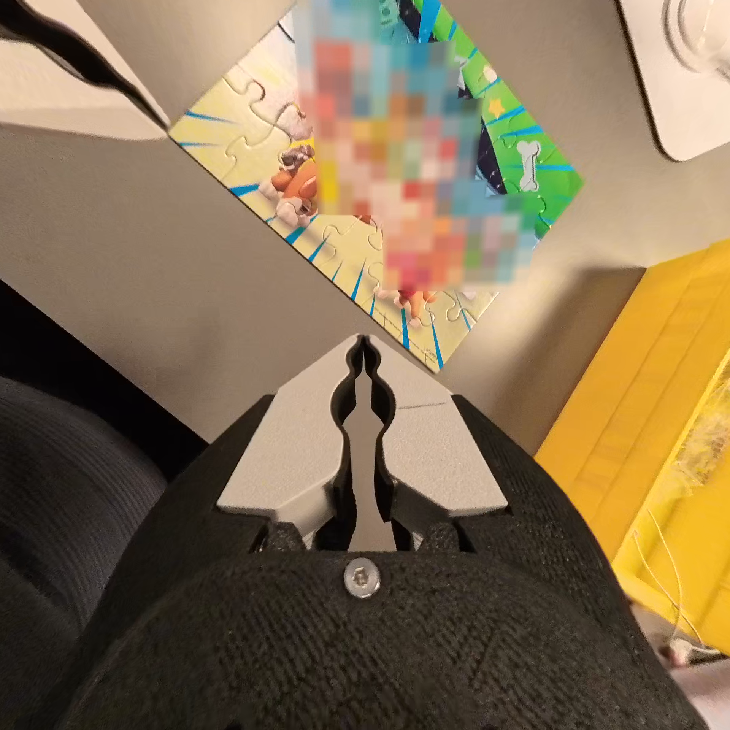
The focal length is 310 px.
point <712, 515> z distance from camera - 30 cm
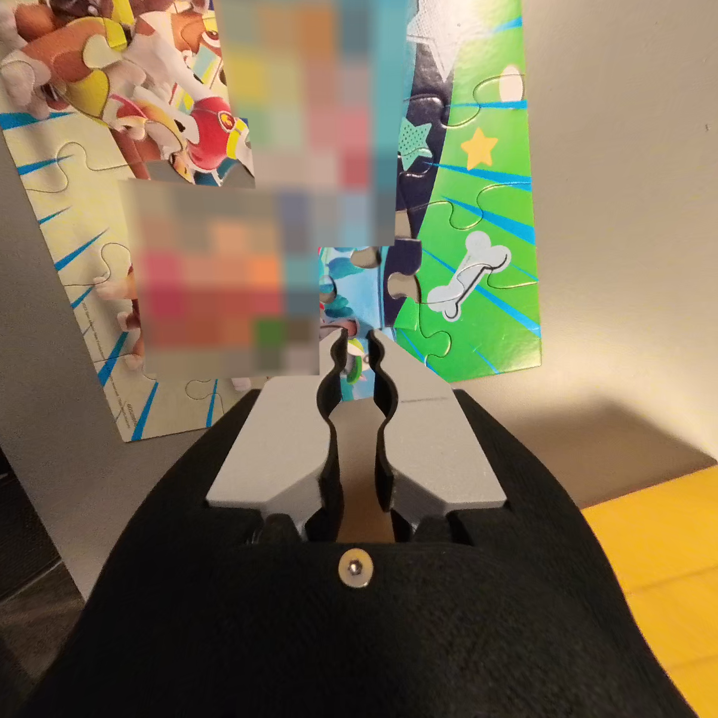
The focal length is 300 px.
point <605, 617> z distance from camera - 5 cm
